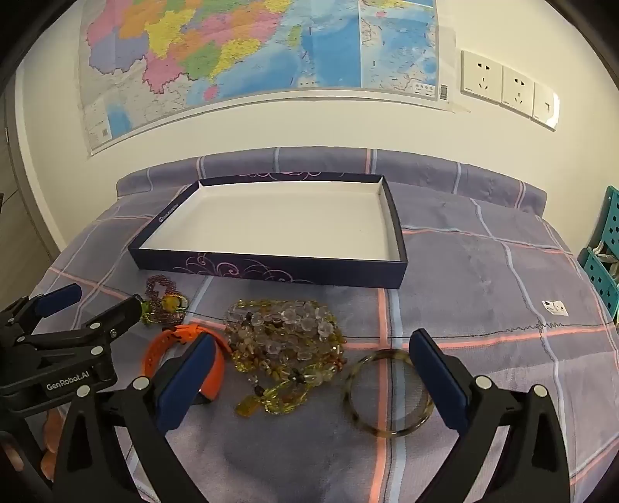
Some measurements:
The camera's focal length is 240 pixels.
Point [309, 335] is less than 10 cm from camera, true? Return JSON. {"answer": false}
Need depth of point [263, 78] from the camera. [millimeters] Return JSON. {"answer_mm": 312}
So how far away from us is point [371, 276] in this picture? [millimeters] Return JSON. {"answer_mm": 191}
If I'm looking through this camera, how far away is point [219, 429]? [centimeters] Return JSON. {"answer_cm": 11.8}
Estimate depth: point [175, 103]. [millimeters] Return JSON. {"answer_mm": 346}
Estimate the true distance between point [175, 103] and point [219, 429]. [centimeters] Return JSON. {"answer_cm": 55.1}
